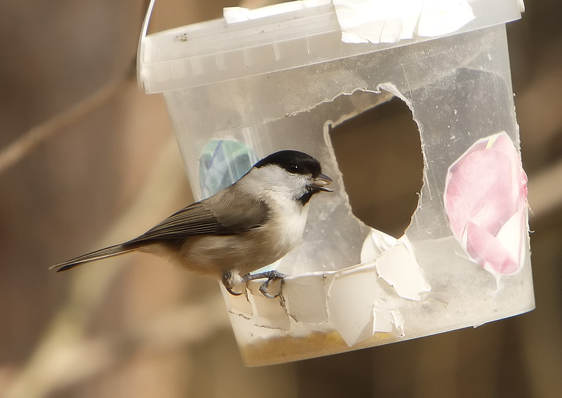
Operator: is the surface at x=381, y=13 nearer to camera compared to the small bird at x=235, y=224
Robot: yes
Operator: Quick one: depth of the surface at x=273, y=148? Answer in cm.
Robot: 36.6
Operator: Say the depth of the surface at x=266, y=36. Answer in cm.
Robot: 32.0
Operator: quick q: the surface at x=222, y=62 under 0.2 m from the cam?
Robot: no
